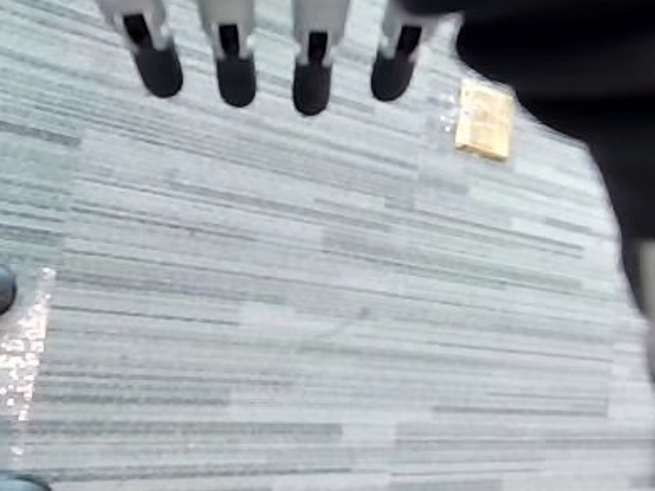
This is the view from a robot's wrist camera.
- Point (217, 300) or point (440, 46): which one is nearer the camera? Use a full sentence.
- Between point (217, 300) and point (440, 46), the one that comes first in depth is point (217, 300).
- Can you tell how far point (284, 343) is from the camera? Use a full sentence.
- Seen from the camera, point (284, 343) lies at a depth of 66.4 cm.
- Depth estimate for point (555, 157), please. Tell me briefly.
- The scene depth at point (555, 157) is 93.4 cm.
